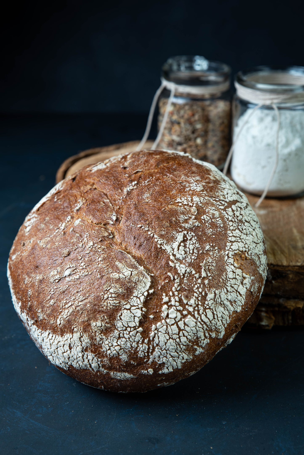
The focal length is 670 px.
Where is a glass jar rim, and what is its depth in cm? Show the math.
Location: (194, 70)
Opposite edges: (162, 67), (230, 73)
Size in pixels = √((230 − 162)² + (73 − 67)²) = 68 px
Actual size ≈ 8.8 cm
Depth = focal length × actual size / size in pixels = 670 × 8.8 / 68 = 86.7 cm
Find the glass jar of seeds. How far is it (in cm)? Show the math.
Location: (196, 108)
Opposite edges: (189, 55), (201, 159)
Size in pixels = √((201 − 189)² + (159 − 55)²) = 105 px
Actual size ≈ 13.0 cm
Depth = focal length × actual size / size in pixels = 670 × 13.0 / 105 = 83.0 cm
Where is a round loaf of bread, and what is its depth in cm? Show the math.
Location: (137, 271)
Opposite edges: (26, 325), (254, 212)
Size in pixels = √((254 − 26)² + (325 − 212)²) = 254 px
Actual size ≈ 23.8 cm
Depth = focal length × actual size / size in pixels = 670 × 23.8 / 254 = 62.8 cm
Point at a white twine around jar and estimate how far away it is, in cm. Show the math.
Location: (173, 92)
Opposite edges: (136, 147), (228, 81)
Size in pixels = √((228 − 136)² + (147 − 81)²) = 113 px
Actual size ≈ 14.0 cm
Depth = focal length × actual size / size in pixels = 670 × 14.0 / 113 = 83.0 cm
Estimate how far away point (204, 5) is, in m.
1.109
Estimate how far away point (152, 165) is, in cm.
67.4
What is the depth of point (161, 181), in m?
0.658
